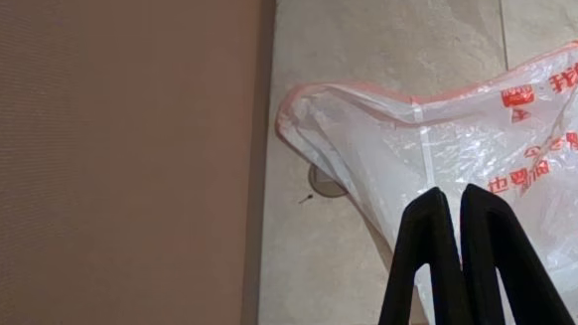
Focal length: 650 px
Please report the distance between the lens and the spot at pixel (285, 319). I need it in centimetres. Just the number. 69
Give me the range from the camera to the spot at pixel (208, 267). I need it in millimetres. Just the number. 536
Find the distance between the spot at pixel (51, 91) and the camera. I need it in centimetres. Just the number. 33
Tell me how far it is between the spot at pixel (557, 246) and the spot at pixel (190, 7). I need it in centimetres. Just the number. 39
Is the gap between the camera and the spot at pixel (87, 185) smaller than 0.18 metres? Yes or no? no
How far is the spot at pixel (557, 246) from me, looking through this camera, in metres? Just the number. 0.59
